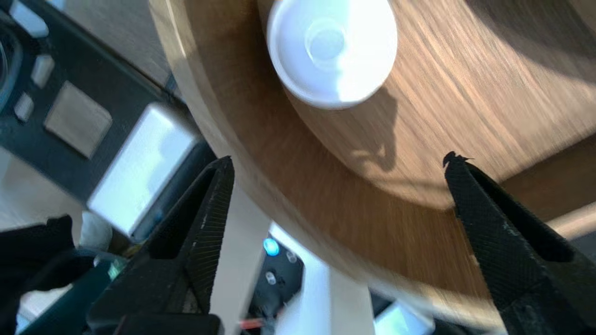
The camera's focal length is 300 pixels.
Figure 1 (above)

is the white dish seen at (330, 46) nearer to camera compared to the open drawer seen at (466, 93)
Yes.
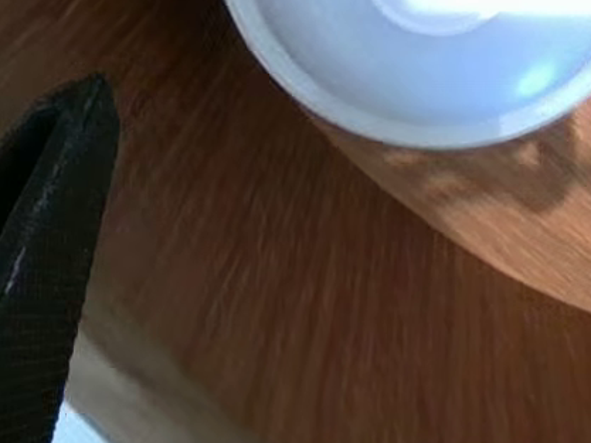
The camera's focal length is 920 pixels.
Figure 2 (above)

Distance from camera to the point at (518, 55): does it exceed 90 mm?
Yes.
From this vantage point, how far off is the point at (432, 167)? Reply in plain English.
It's 230 mm away.
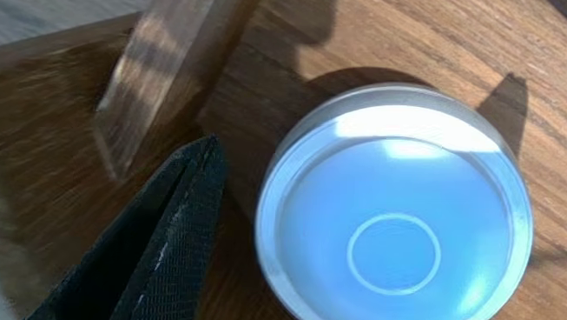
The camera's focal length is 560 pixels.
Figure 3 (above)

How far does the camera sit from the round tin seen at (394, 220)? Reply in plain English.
147 mm, roughly.
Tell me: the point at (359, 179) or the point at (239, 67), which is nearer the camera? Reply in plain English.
The point at (359, 179) is closer to the camera.
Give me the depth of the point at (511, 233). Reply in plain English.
Its depth is about 145 mm.
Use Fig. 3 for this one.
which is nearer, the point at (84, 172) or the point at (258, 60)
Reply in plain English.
The point at (84, 172), it seems.
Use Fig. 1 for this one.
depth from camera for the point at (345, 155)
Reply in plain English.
Roughly 272 mm.
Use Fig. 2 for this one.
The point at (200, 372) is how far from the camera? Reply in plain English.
It's 144 mm away.
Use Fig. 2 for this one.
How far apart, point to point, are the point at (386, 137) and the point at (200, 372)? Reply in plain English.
The distance is about 54 mm.
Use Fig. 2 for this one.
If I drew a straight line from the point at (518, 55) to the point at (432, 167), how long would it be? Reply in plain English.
Best guess: 79 mm.
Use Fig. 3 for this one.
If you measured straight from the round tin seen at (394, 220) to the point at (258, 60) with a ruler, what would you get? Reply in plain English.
approx 82 mm
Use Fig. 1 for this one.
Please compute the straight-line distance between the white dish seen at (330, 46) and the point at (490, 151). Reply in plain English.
Roughly 159 mm in a straight line.
